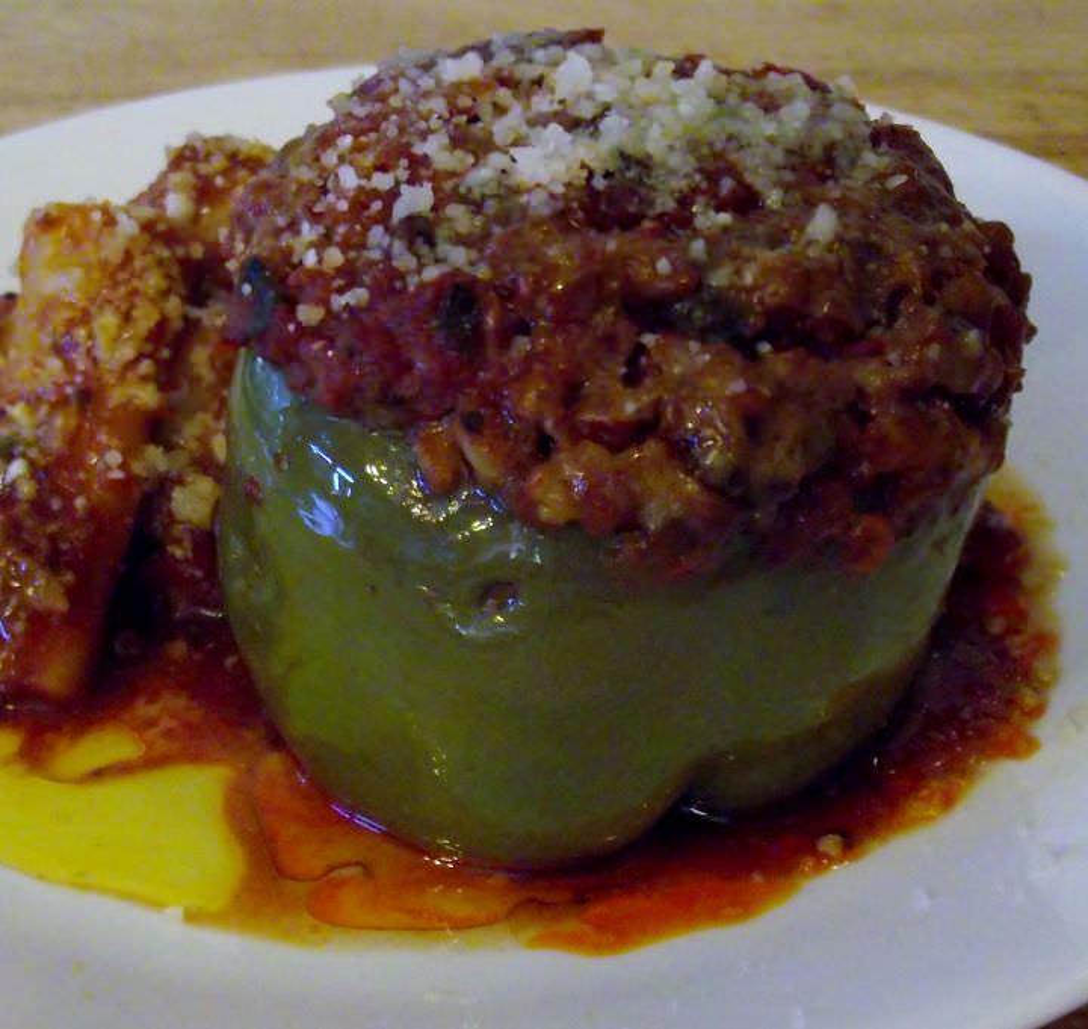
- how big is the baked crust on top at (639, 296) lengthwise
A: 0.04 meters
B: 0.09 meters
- B
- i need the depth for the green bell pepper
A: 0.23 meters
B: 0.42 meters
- A
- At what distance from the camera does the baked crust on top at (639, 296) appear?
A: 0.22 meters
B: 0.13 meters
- A
